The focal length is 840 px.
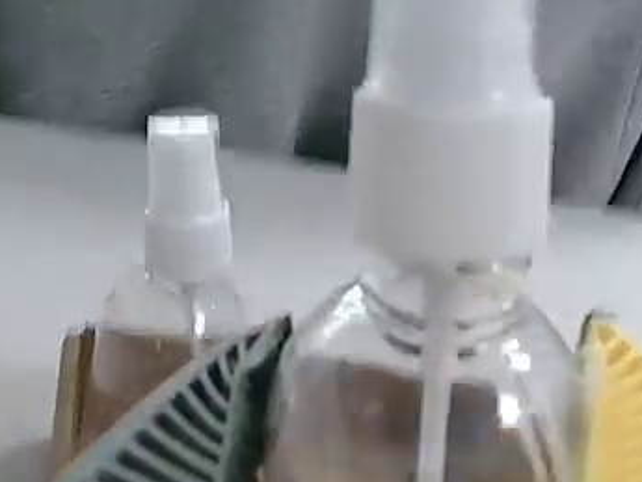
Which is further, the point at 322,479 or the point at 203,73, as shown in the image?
the point at 203,73

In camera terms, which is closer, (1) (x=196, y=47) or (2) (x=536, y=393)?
(2) (x=536, y=393)

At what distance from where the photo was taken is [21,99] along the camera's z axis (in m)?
0.48

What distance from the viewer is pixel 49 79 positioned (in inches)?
18.46

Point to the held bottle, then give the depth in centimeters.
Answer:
[432,455], 10.0 centimeters

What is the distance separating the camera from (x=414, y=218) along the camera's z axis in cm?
9.5

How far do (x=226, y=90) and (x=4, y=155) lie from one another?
122 millimetres

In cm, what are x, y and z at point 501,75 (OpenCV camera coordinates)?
(2.0, -1.8, 9.1)

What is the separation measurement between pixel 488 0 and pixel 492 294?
0.04m

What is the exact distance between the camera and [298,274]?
0.45 m

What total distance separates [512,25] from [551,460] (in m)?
0.05

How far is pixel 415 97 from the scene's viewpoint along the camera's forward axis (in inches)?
3.60

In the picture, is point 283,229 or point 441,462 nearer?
point 441,462

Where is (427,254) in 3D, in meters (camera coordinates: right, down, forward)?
(0.012, 0.002, 0.096)

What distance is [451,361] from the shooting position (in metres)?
0.10

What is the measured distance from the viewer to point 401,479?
0.334 ft

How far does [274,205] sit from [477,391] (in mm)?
392

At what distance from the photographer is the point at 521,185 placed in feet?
0.31
